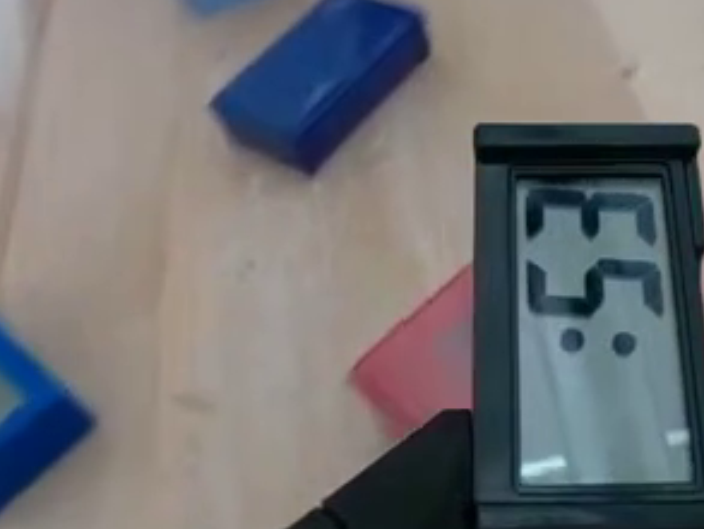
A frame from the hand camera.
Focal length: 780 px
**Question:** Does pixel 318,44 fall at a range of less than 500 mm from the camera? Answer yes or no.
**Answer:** yes

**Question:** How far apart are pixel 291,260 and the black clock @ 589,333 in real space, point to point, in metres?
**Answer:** approx. 0.13 m

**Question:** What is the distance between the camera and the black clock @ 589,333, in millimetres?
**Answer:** approx. 101 mm

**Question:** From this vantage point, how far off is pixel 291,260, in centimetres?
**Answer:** approx. 22 cm

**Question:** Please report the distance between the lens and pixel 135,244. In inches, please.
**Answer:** approx. 9 in

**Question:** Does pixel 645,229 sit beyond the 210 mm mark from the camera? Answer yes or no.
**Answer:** no

